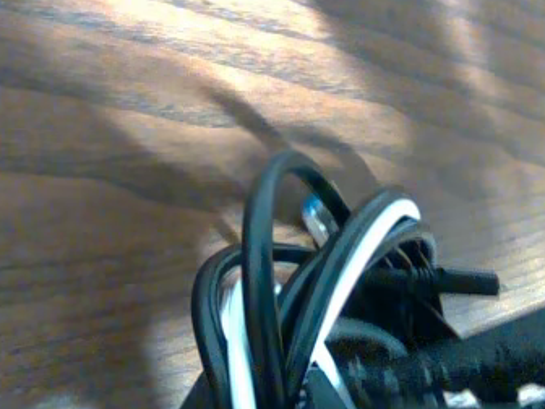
the point at <253, 327> further from lens than the point at <362, 349>
Return a boolean. False
What is the distance between the camera and the point at <339, 96> (millimetres)? The estimated depth of the point at <339, 96> from the camera is 143 millimetres.
How long would a straight line from the point at <229, 266> to the point at <253, 327> be (millimetres)? The estimated distance from the point at <253, 327> to the point at <229, 266> is 27 millimetres.
Give me the range from the camera to the point at <229, 266>. Measure in millimetres. The distance between the camera and the point at <229, 266> comes out to 108 millimetres.
what depth is the point at <73, 111> at
Measure in millimetres. The picture puts the point at <73, 111> at a depth of 99 millimetres.
Estimate the camera's range to the point at <523, 234>. Measure in millimetres. In camera coordinates, the point at <523, 234> has a depth of 209 millimetres.
Determine the distance from the point at <339, 96> to the point at <55, 258>. Measure in millimetres. The point at <339, 96> and the point at <55, 258> sit about 84 millimetres from each other.
Tell me the distance from the camera to the point at <55, 258>. Measure in millimetres. The range from the camera to the point at <55, 258> is 97 millimetres.
